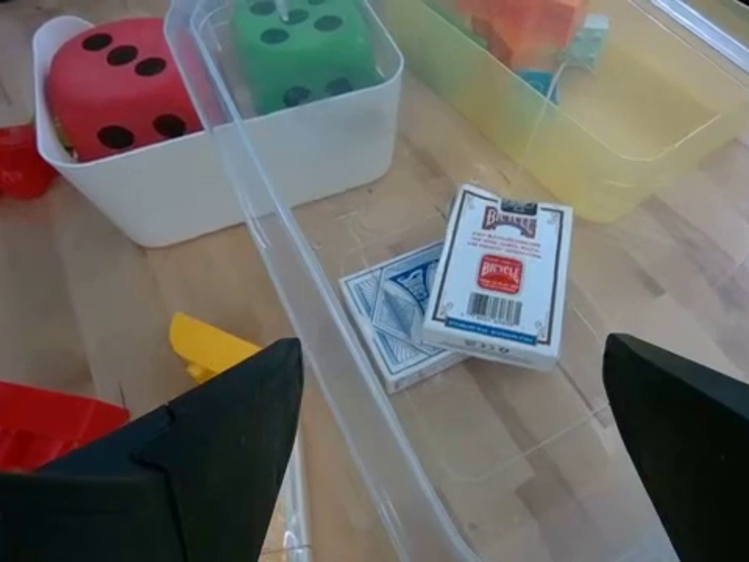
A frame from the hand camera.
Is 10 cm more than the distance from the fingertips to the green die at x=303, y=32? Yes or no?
no
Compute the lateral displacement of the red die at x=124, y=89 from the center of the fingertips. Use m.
Just about 0.168 m to the left.
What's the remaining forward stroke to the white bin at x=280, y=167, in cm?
Around 20.3 cm to go.
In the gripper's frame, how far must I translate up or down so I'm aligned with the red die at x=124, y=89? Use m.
The up/down move of the end effector in its own frame that lines it up with the red die at x=124, y=89 is 0.056 m up.
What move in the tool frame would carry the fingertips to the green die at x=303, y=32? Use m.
You'd move 0.078 m to the left, 0.088 m up and 0.232 m forward.
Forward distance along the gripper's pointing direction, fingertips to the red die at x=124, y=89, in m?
Close to 0.191 m.
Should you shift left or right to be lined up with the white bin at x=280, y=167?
For the white bin at x=280, y=167, it's left.
